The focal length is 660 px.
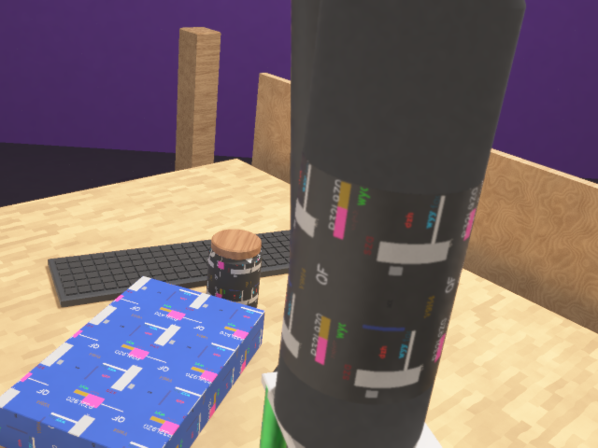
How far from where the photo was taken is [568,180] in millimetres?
1082

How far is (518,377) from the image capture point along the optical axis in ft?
3.001

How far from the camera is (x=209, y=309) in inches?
34.58

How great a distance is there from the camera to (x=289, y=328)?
1.141 feet

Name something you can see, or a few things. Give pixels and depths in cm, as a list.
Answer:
- box [134, 373]: 74.1 cm
- keyboard [153, 262]: 105.3 cm
- jar [234, 266]: 92.1 cm

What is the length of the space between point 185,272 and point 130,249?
115 mm

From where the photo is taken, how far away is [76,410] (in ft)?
2.224

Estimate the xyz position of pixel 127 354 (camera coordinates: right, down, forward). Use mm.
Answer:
(-202, 154, 772)

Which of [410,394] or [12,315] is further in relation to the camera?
[12,315]

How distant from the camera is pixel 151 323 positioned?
32.83 inches

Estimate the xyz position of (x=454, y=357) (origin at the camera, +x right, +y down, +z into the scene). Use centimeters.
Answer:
(21.8, 18.8, 93.9)

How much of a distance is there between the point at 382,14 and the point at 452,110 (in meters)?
0.048

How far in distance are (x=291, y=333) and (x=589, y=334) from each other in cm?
83.2

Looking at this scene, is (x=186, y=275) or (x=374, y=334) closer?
(x=374, y=334)

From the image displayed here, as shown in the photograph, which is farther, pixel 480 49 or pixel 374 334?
pixel 374 334

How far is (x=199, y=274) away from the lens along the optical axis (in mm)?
1035

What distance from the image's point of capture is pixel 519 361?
3.115ft

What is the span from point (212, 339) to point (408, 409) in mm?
503
